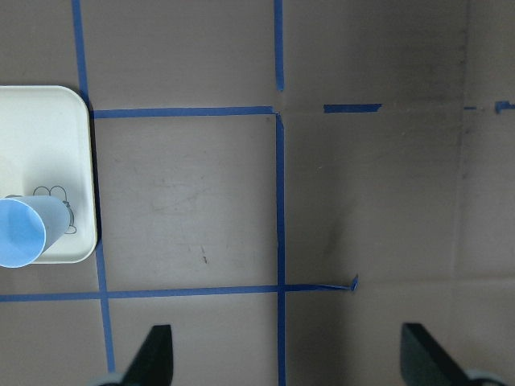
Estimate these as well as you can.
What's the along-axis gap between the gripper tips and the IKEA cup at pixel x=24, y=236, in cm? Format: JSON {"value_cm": 29.1}
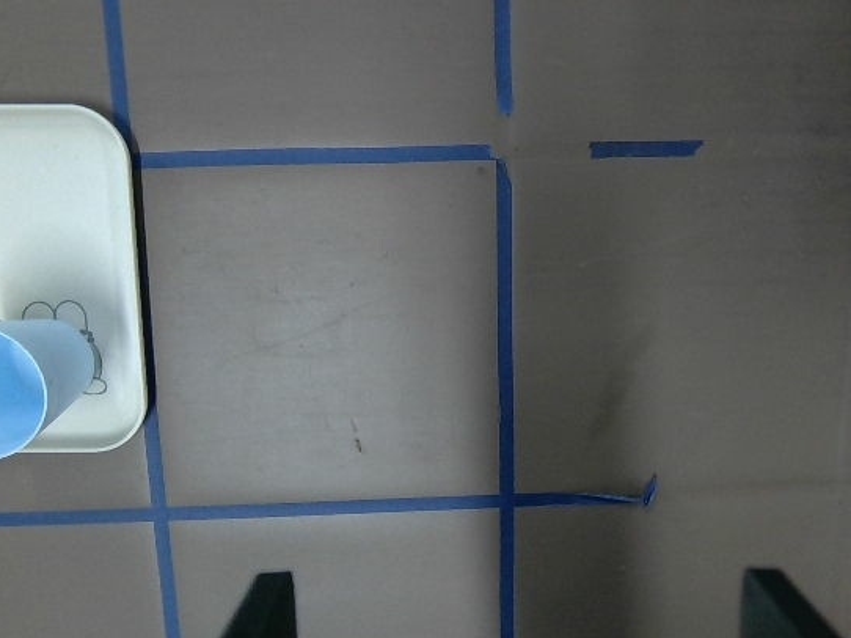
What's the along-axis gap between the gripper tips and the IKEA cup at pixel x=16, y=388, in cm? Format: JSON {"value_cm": 29.6}
